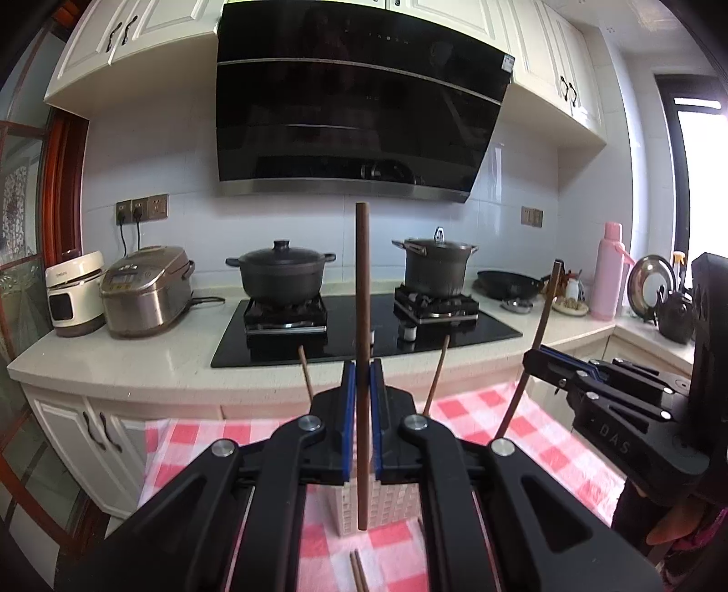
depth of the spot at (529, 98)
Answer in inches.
28.2 in
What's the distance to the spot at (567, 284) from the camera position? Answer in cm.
101.9 cm
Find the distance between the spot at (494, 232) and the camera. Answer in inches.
47.1 in
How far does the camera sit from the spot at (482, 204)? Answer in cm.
114.3 cm
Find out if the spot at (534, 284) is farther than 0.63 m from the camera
Yep
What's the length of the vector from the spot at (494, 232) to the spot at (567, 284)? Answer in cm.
43.0 cm
